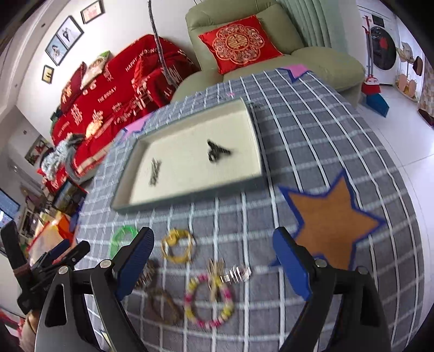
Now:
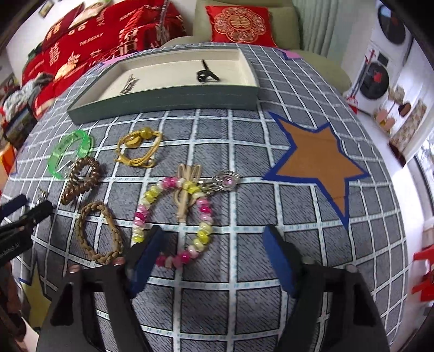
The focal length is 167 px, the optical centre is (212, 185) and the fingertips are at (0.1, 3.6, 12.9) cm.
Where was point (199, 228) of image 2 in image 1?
[224, 306]
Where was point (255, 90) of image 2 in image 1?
[259, 178]
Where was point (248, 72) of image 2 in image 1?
[253, 144]
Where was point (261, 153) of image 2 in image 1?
[270, 242]
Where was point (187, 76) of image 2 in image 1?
[202, 154]
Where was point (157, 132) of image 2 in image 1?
[188, 231]
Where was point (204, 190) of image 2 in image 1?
[227, 282]
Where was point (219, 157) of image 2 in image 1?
[236, 251]
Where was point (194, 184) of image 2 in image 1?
[219, 278]
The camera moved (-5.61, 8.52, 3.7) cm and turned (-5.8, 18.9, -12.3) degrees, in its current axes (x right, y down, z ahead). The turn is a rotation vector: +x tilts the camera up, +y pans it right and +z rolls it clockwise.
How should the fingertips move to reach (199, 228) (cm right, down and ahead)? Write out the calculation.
Same point in image 1: (224, 306)
Lens distortion: large, but it has little effect on this depth
Without the rotation = (224, 306) rotated by (5.8, -18.9, 12.3) degrees = (145, 282)
Disparity in x = 145 - 199 = -54 px
Pixels from centre = 145 - 212 = -67 px
Depth = (focal length * move right - pixels from centre * move ahead) / disparity = (167 * (-5.61) - (-67) * 3.7) / (-54) = (-936.87 - (-247.9)) / (-54) = -688.97 / (-54) = 12.8 cm
Right of the camera = (x - centre x) * depth / focal length = (199 - 212) * 12.8 / 167 = -1.0 cm
Down from the camera = (y - centre y) * depth / focal length = (228 - 185) * 12.8 / 167 = 3.3 cm
Offset = (right, down, depth) - fingertips = (-1.0, 3.3, 12.8) - (0.1, 3.6, 12.9) = (-1.1, -0.3, -0.1) cm
Between the fingers? yes
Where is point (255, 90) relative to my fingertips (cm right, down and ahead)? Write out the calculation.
Same point in image 1: (259, 178)
Lens distortion: too large to triangulate
Estimated depth ~ 16.6 cm
Right of the camera ~ 4.9 cm
Down from the camera ~ -10.9 cm
Offset = (right, down, depth) - fingertips = (4.9, -10.9, 16.6) - (0.1, 3.6, 12.9) = (4.8, -14.5, 3.7) cm
Between the fingers? no
